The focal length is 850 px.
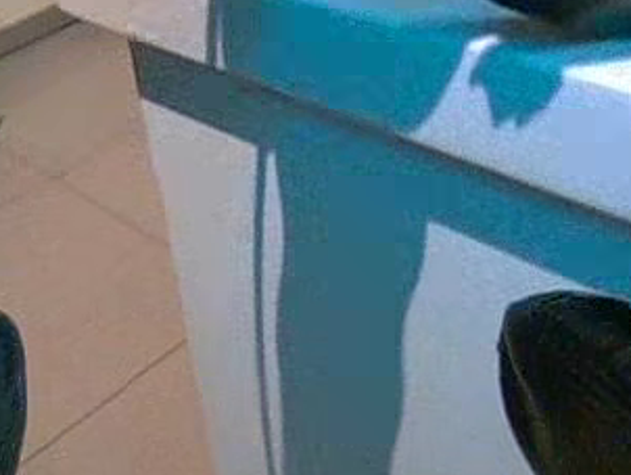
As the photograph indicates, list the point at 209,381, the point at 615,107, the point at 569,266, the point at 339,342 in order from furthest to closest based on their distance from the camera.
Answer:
the point at 209,381, the point at 339,342, the point at 569,266, the point at 615,107

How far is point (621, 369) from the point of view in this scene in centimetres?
8.2

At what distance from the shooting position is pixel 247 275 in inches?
15.96

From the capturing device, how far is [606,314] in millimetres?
93

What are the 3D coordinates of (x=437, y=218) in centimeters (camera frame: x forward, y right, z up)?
(29.3, 3.9, 0.6)

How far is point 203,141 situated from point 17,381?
0.933 feet

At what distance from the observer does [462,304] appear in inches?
12.08

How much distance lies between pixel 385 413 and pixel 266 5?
0.614 ft

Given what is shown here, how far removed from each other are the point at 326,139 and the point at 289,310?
0.109 metres

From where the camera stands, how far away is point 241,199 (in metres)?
0.376

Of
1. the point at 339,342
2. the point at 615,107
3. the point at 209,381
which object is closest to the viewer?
the point at 615,107

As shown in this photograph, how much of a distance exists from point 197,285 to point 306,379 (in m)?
0.082

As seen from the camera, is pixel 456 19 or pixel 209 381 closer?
pixel 456 19

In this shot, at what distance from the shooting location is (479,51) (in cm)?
23.5

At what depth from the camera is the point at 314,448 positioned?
1.462ft

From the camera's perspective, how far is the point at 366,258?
0.332m

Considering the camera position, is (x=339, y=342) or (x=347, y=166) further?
(x=339, y=342)

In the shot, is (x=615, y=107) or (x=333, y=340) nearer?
(x=615, y=107)

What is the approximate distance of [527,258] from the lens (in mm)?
274

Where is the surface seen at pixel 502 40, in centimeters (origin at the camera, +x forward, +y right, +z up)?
(23.5, 4.8, 5.2)

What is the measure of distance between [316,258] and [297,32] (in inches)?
4.24

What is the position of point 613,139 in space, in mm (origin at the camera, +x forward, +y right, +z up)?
(221, 72, 24)

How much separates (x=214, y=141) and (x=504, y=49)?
0.167 meters
